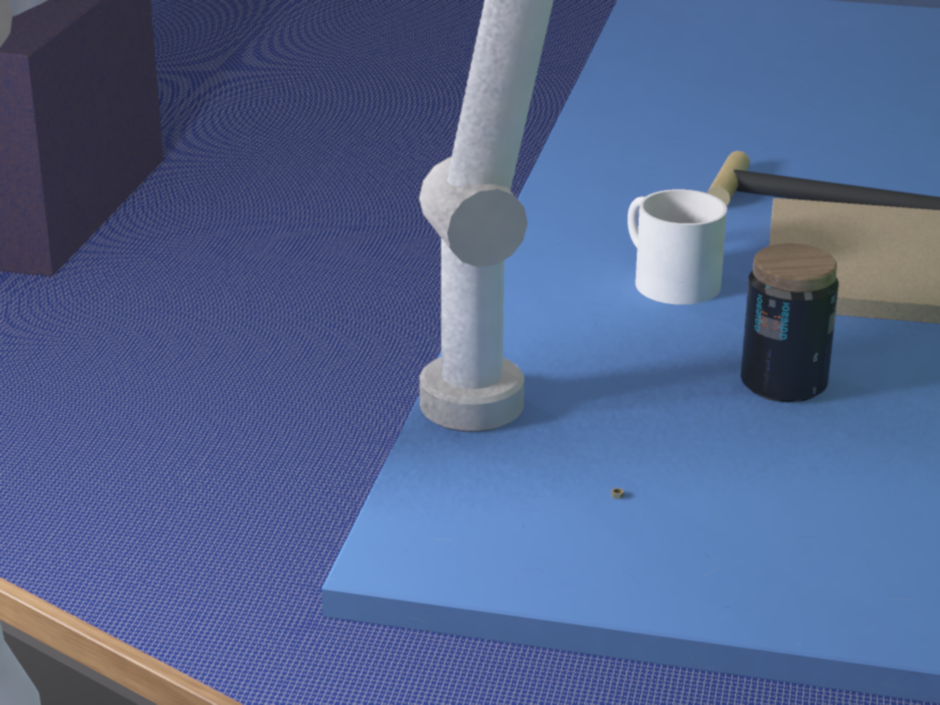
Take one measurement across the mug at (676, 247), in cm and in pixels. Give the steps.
Actual size: about 8.6 cm
Endpoints: (637, 247), (723, 247)
Size in the image = 723 - 637 = 86 px
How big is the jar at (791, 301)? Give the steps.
Actual size: about 14.5 cm
Endpoints: (783, 401), (796, 243)
Size in the image = sqrt((796 - 783)^2 + (401 - 243)^2) = 159 px
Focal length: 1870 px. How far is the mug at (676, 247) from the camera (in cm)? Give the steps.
Depth = focal length * actual size / size in the image = 1870 * 8.6 / 86 = 187.0 cm
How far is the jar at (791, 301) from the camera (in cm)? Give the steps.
Depth = focal length * actual size / size in the image = 1870 * 14.5 / 159 = 170.5 cm
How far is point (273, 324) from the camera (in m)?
3.429
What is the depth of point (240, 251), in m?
3.703
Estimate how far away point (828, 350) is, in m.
1.704
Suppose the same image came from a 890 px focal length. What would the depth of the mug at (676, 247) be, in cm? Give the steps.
Depth = focal length * actual size / size in the image = 890 * 8.6 / 86 = 89.0 cm
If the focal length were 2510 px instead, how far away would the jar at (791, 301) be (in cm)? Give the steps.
Depth = focal length * actual size / size in the image = 2510 * 14.5 / 159 = 228.9 cm
